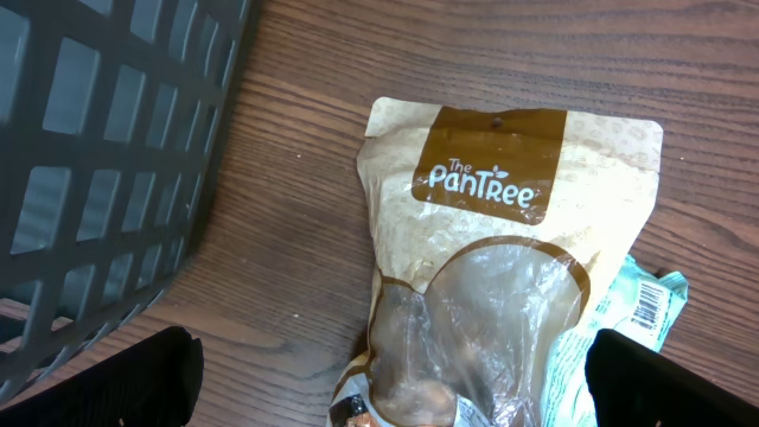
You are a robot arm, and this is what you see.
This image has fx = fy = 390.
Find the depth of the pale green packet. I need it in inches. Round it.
8 in
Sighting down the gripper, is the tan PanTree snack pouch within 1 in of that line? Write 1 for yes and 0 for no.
0
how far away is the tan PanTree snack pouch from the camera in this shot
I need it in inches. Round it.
8 in
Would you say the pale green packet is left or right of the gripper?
right
